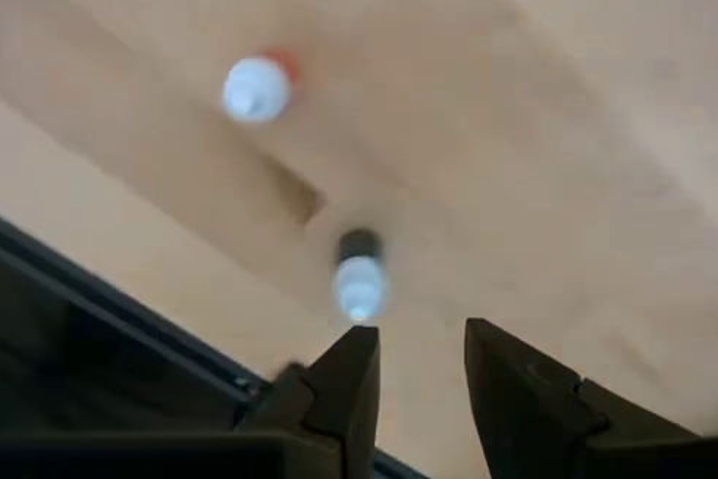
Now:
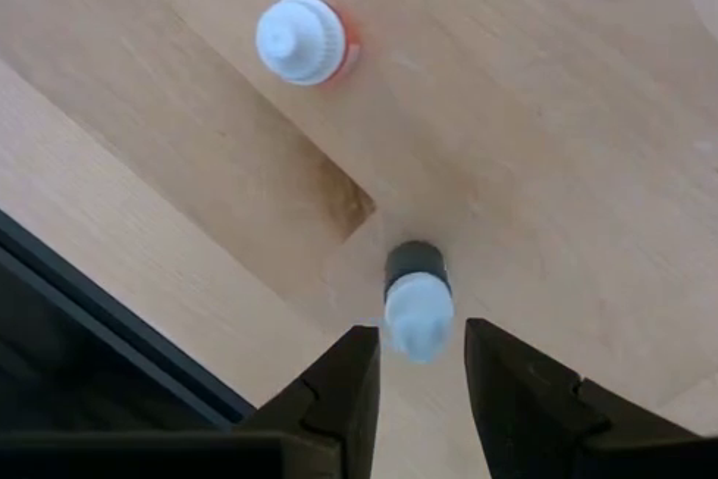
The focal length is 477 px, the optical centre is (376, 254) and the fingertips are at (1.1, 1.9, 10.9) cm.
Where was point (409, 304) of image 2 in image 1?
[355, 279]
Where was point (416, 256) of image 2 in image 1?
[361, 243]
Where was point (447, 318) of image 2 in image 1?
[384, 287]
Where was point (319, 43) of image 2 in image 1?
[271, 92]
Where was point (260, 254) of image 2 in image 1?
[236, 244]
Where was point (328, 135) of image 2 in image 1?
[286, 152]
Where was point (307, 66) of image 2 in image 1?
[265, 108]
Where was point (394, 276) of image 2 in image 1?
[344, 257]
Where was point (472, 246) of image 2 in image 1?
[404, 228]
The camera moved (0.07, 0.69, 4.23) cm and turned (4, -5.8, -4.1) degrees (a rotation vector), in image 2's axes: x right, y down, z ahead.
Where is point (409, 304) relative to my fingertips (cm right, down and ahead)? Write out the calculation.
In image 1: (355, 279)
Lens distortion: small
Corrected for the turn = (355, 279) rotated by (-4, 5.8, 4.1) degrees = (400, 313)
Shift in x = 400 − 409 = -9 px, too small to triangulate
Depth ≈ 11.5 cm
Right of the camera = (x − centre x) × depth ÷ focal length = (409 − 376) × 11.5 ÷ 477 = 0.8 cm
Down from the camera = (y − centre y) × depth ÷ focal length = (304 − 254) × 11.5 ÷ 477 = 1.2 cm
Offset = (right, down, depth) − fingertips = (0.8, 1.2, 11.5) − (1.1, 1.9, 10.9) = (-0.3, -0.7, 0.6) cm
Would the fingertips close on that exact spot? maybe
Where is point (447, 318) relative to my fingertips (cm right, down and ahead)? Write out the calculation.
In image 1: (384, 287)
Lens distortion: small
Corrected for the turn = (384, 287) rotated by (-4, 5.8, 4.1) degrees = (429, 323)
Shift in x = 429 − 447 = -18 px
Pixels from centre = 429 − 376 = 53 px
Depth = (focal length × move right − pixels from centre × move ahead) ÷ shift = (477 × 0.07 − 53 × 4.23) ÷ (-18) = (33.39 − 224.19) ÷ (-18) = -190.8 ÷ (-18) = 10.6 cm
Right of the camera = (x − centre x) × depth ÷ focal length = (447 − 376) × 10.6 ÷ 477 = 1.6 cm
Down from the camera = (y − centre y) × depth ÷ focal length = (318 − 254) × 10.6 ÷ 477 = 1.4 cm
Offset = (right, down, depth) − fingertips = (1.6, 1.4, 10.6) − (1.1, 1.9, 10.9) = (0.5, -0.5, -0.3) cm
Would the fingertips close on that exact spot? yes
